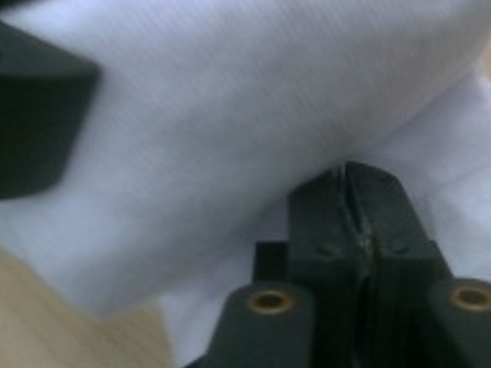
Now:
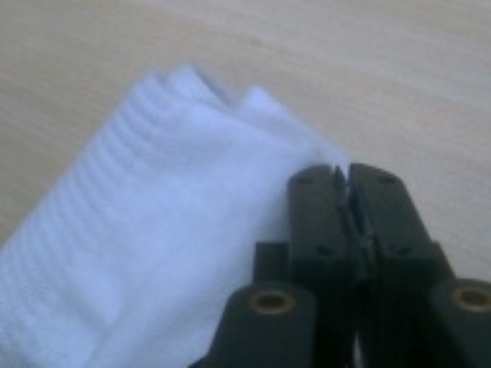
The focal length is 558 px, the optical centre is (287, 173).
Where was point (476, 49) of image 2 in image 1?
out of view
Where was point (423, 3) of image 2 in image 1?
out of view
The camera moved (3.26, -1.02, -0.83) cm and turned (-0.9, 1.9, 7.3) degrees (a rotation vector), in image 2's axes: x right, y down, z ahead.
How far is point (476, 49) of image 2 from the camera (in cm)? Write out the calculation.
In image 1: out of view, so can't triangulate
Depth ~ 13.8 cm
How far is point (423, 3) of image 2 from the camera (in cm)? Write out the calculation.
In image 1: out of view, so can't triangulate
Depth ~ 14.7 cm
